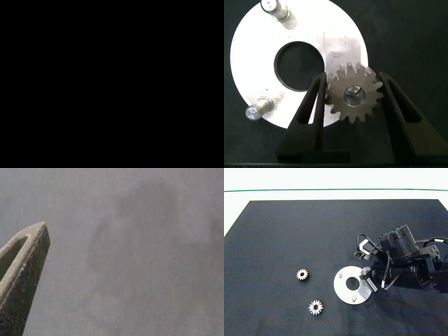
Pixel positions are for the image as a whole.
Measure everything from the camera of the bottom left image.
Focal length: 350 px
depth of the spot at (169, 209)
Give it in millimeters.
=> Somewhere near 352 mm.
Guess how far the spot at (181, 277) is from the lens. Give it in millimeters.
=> About 331 mm from the camera.
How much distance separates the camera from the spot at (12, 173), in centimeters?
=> Depth: 39 cm.
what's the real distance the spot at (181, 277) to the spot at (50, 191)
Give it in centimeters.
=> Approximately 17 cm.
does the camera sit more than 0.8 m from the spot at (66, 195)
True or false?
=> false
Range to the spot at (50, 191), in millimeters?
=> Maybe 379 mm.
